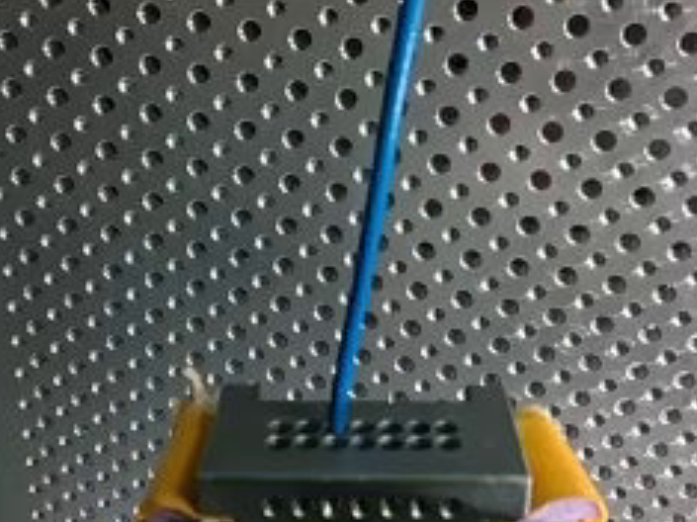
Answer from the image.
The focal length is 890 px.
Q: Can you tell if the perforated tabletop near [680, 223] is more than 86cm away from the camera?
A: no
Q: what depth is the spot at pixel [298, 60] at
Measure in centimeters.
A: 35.0cm
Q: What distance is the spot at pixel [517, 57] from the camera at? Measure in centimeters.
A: 33.5cm
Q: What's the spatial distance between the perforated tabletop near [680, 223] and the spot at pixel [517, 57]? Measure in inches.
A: 3.7in
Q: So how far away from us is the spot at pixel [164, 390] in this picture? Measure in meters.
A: 0.442m
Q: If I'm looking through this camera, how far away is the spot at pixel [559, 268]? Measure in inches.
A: 14.7in
